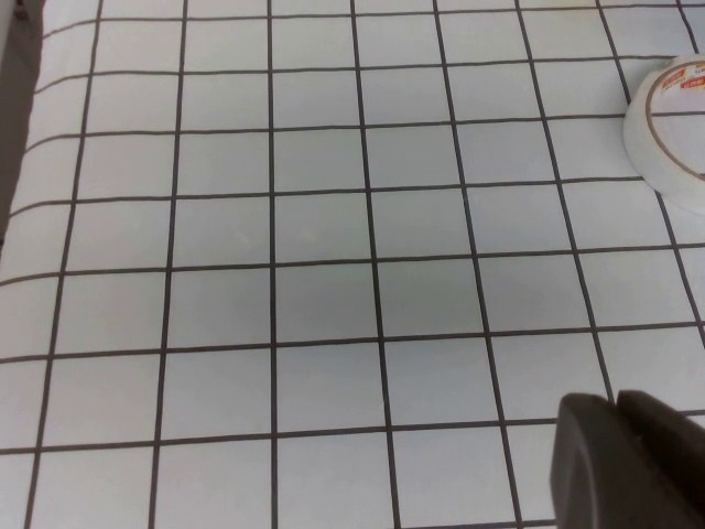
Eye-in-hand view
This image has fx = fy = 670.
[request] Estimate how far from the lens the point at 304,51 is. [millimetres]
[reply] 412 mm.
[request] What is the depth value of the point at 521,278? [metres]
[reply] 0.341 m.
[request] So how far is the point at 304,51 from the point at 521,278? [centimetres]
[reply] 19.4 cm.
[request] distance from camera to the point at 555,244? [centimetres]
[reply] 35.1 cm.
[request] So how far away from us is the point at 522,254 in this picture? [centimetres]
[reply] 34.7 cm.
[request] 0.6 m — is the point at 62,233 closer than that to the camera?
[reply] Yes.
